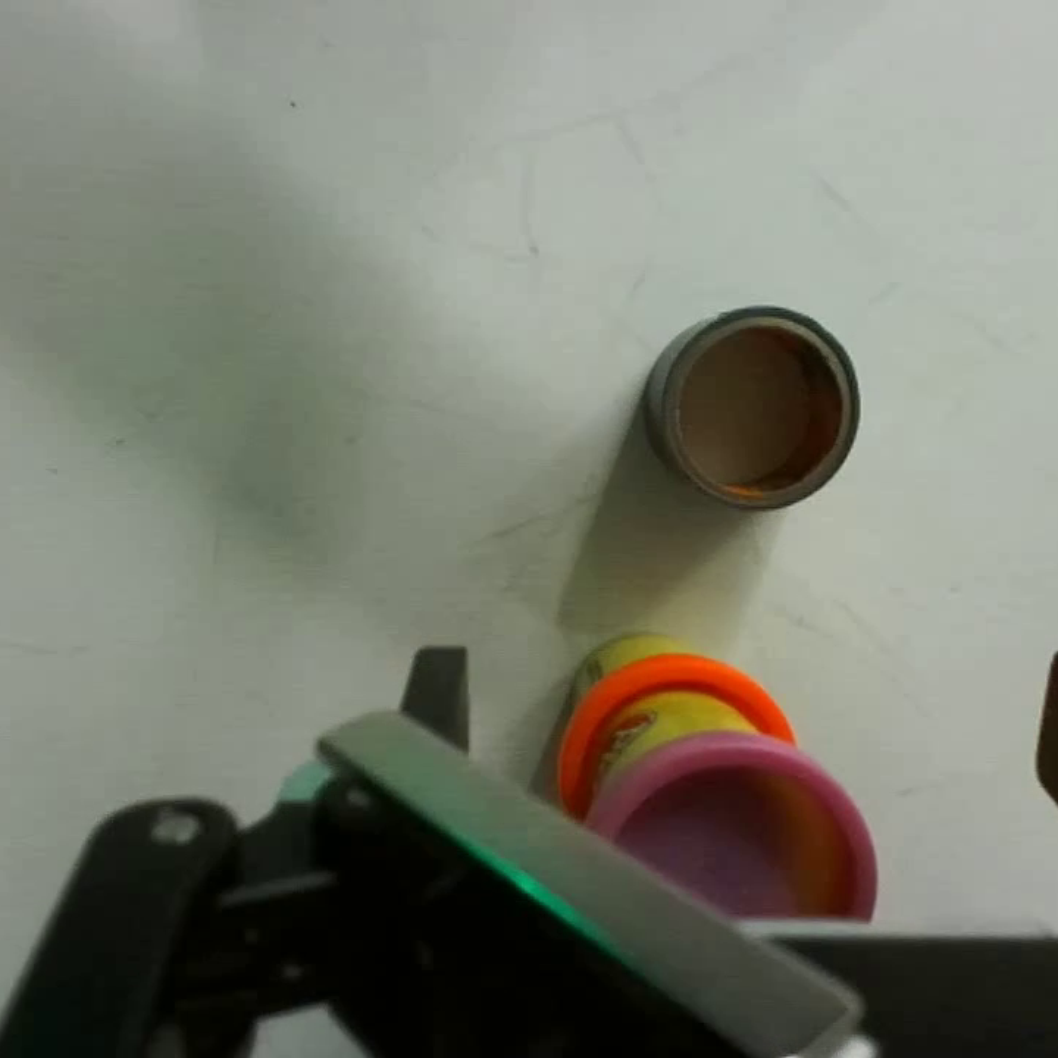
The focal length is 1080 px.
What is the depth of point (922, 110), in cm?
26.3
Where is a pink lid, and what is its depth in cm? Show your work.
Location: (723, 810)
Edge pixels: (641, 759), (874, 898)
Span in pixels = √((874 - 641)² + (898 - 759)²) = 271 px
Real span ≈ 4.8 cm
Distance = focal length × real span / span in pixels = 1080 × 4.8 / 271 = 19.1 cm
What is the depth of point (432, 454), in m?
0.269
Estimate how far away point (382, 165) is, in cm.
25.7
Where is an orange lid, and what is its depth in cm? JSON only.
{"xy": [659, 673], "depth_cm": 22.6}
